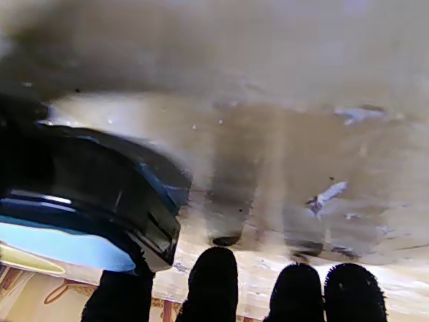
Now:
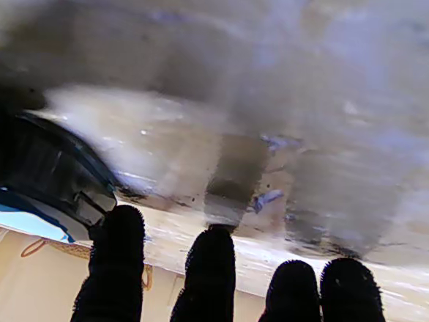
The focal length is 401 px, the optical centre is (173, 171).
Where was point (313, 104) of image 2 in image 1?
[406, 54]
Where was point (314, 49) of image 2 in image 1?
out of view
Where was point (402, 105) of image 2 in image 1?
out of view
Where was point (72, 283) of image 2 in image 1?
out of view
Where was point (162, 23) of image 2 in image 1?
out of view
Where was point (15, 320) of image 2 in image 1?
out of view
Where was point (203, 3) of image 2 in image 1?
out of view
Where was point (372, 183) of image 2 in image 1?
out of view
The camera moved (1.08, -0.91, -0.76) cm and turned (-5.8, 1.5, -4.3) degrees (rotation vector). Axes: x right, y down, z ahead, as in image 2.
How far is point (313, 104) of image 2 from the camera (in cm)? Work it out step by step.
Same point in image 1: (406, 54)
Lens distortion: small
Corrected for the turn = (406, 54) rotated by (5.8, -1.5, 4.3) degrees = (409, 29)
Shift in x = 409 - 313 = 96 px
Pixels from centre = 409 - 173 = 236 px
Depth = (focal length * move right - pixels from centre * move ahead) / shift = (401 * 1.08 - 236 * (-0.76)) / 96 = (433.08 - (-179.36)) / 96 = 612.44 / 96 = 6.4 cm
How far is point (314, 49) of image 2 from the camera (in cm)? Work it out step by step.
Same point in image 1: out of view, so can't triangulate
Estimated depth ≈ 5.1 cm
